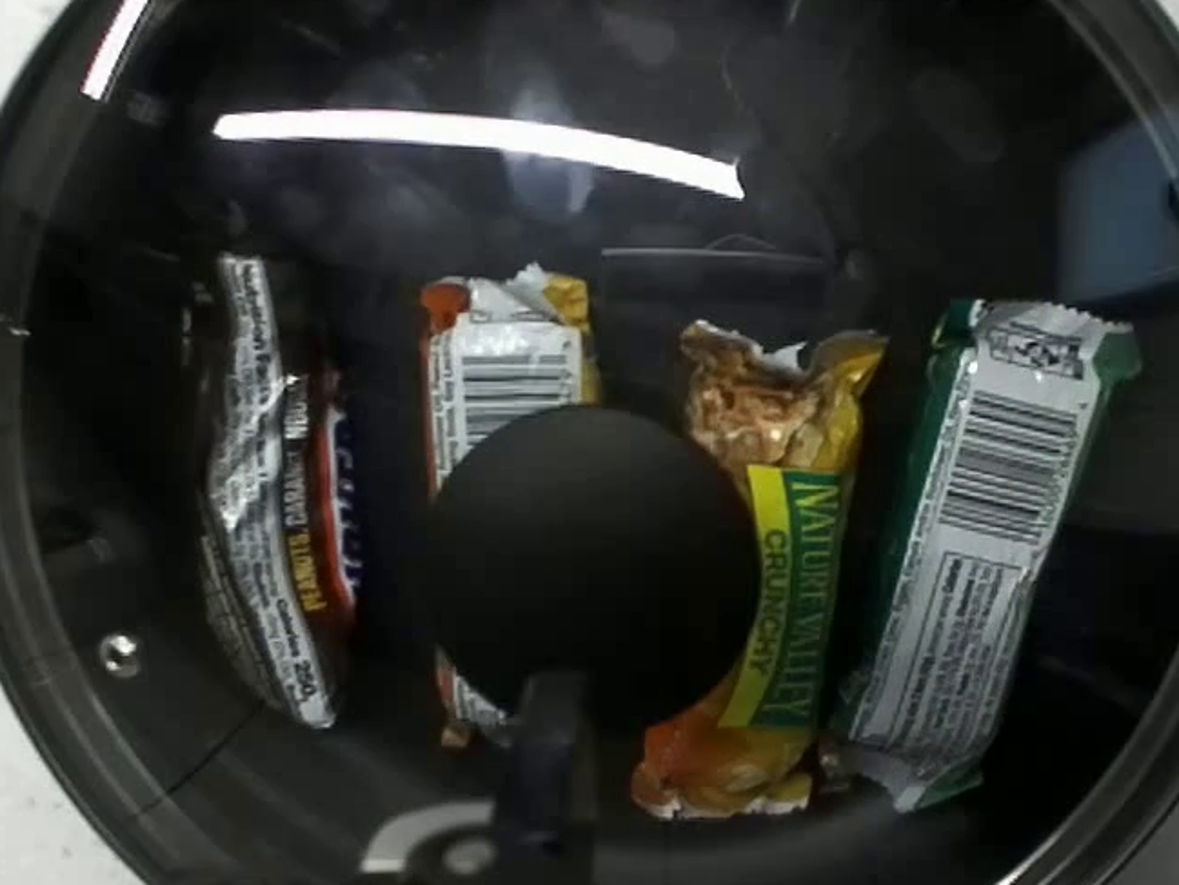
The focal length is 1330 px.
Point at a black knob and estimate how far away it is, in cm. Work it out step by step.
Location: (594, 562)
Edges: (428, 531), (754, 599)
Size in the image = sqrt((754 - 428)**2 + (599 - 531)**2) = 333 px
Real size ~ 5.5 cm
Depth = focal length * real size / size in the image = 1330 * 5.5 / 333 = 22.0 cm
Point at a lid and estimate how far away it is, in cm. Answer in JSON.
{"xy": [756, 186], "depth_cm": 31.4}
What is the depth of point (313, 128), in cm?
30.9
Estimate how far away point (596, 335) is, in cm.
32.5
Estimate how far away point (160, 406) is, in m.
0.324
